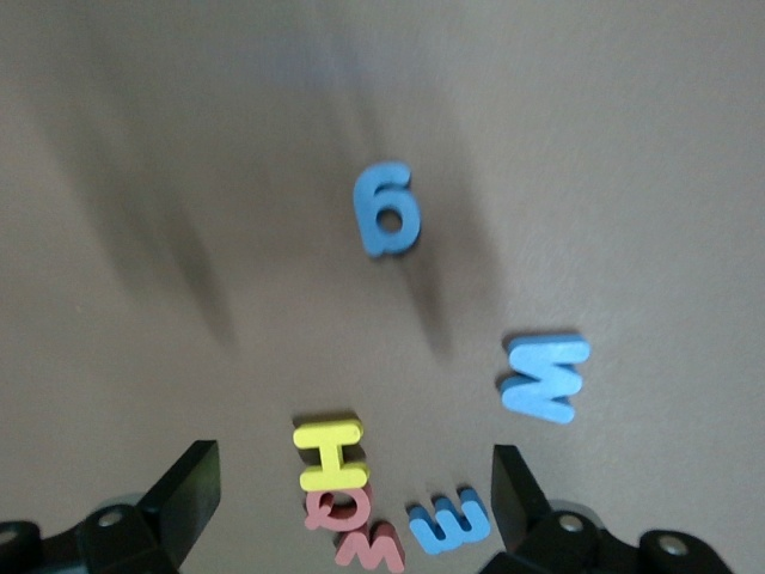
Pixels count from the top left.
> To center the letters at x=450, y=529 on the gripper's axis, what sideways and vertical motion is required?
It's 0.041 m right and 0.057 m down.
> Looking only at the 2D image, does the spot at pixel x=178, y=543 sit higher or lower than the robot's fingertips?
In the 2D image, the spot at pixel x=178, y=543 appears lower than the robot's fingertips.
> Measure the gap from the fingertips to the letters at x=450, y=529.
Something like 0.088 m.
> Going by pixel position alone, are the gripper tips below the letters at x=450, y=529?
No.
